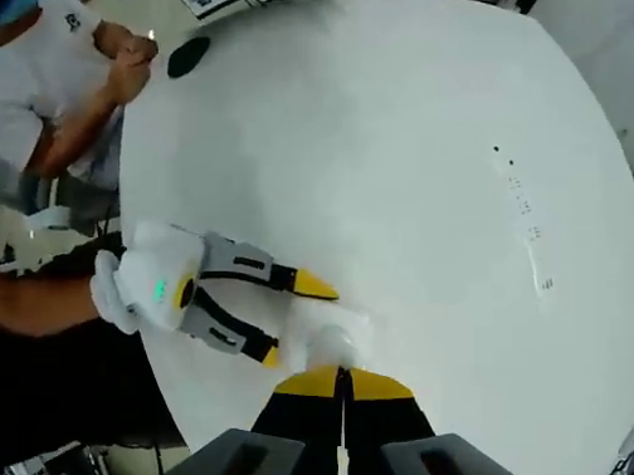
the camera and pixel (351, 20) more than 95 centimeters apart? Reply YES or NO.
NO
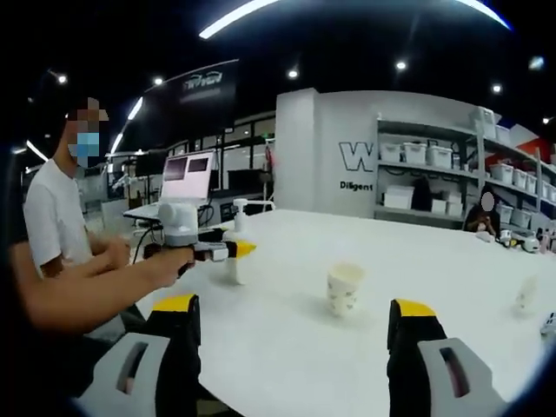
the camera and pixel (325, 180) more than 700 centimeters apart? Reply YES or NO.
NO
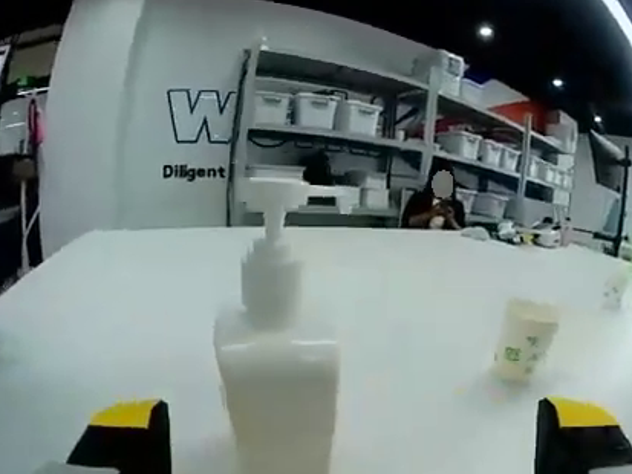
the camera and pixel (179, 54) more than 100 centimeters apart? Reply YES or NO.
YES
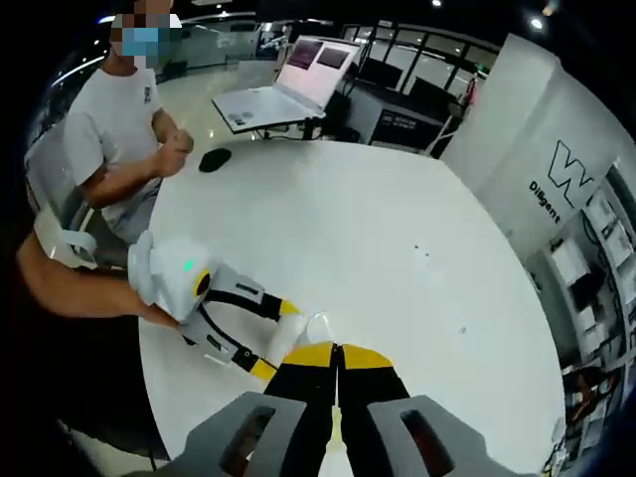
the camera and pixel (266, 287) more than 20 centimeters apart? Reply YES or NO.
YES
